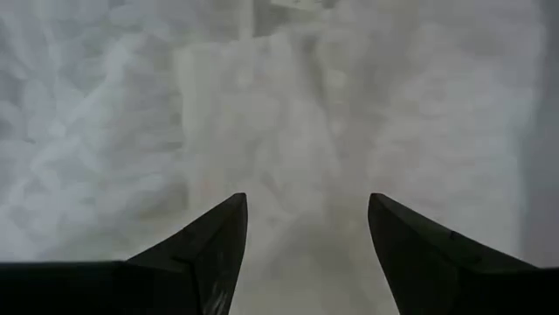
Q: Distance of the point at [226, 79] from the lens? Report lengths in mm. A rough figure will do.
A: 163 mm
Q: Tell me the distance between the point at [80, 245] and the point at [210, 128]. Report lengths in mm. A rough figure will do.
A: 90 mm
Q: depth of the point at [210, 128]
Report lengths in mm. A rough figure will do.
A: 159 mm
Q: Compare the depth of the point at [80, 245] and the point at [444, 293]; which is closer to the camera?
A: The point at [444, 293]
